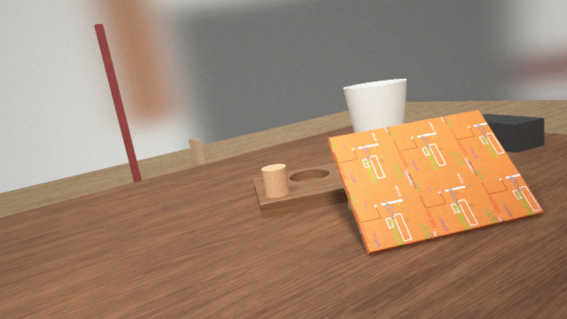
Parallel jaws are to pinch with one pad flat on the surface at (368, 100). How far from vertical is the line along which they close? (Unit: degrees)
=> About 83°.
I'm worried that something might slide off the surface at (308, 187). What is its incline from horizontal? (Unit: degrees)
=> About 0°.
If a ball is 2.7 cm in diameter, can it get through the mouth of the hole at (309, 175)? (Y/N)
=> Y.
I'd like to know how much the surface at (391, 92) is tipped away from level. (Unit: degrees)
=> About 83°.
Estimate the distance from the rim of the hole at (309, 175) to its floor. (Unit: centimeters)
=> About 1.1 cm.
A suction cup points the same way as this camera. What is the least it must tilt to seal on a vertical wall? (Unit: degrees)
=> About 13°.
